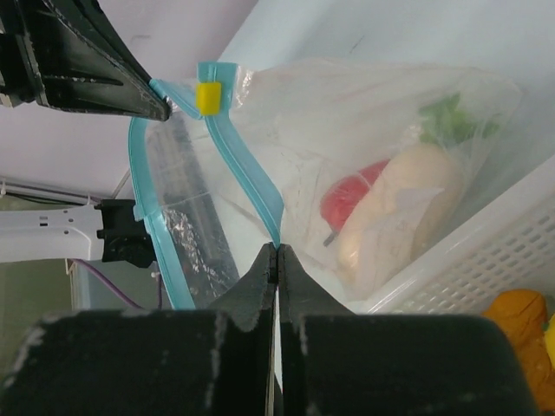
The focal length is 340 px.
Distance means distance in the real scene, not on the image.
As the crow flies, the spot at pixel 433,218 to the spot at pixel 83,368 is 10.6 inches.
As the crow flies, the spot at pixel 374,159 to the spot at pixel 116,81 is 9.8 inches.
As the crow flies, the spot at pixel 149,289 to the spot at pixel 443,54 is 23.6 inches.
For the spot at pixel 433,218 versus the spot at pixel 443,54, closer to the camera is the spot at pixel 433,218.
In this photo, of the spot at pixel 355,133 and the spot at pixel 116,81, the one closer to the camera is the spot at pixel 116,81.
